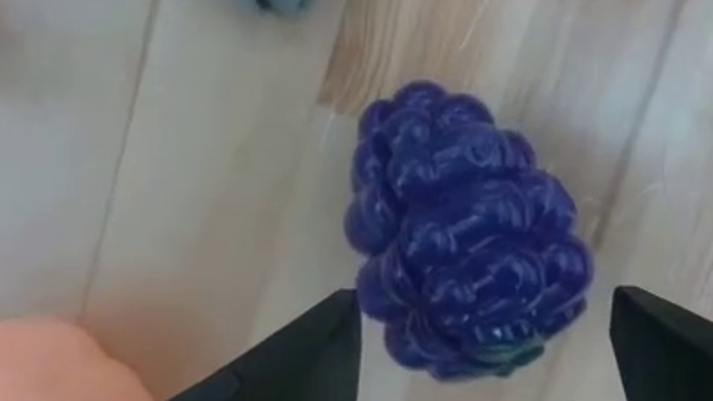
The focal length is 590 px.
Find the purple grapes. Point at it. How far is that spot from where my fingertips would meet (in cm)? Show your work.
Where the fingertips would meet: pixel (489, 309), depth ≈ 10.9 cm
Purple grapes: pixel (467, 233), depth ≈ 10.7 cm
Ahead = object depth − fingertip depth = 10.7 − 10.9 = -0.2 cm
Right of the fingertips ≈ -0.4 cm
Down from the fingertips ≈ -1.4 cm
Straight-line distance = √(ahead² + right² + down²) = √((-0.2)² + (-0.4)² + (-1.4)²) = 1.5 cm
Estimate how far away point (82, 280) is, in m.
0.15
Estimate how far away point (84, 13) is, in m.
0.14
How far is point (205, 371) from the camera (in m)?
0.15
